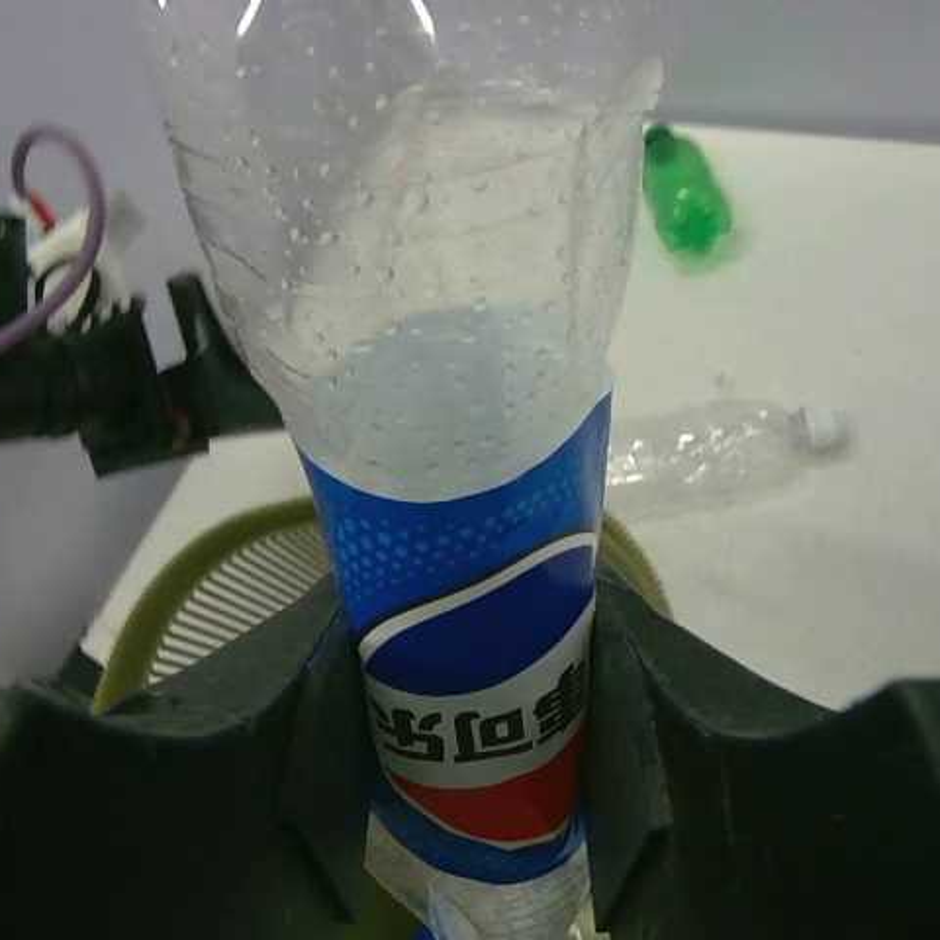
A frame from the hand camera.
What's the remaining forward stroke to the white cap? about 27.7 centimetres
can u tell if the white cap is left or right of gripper right
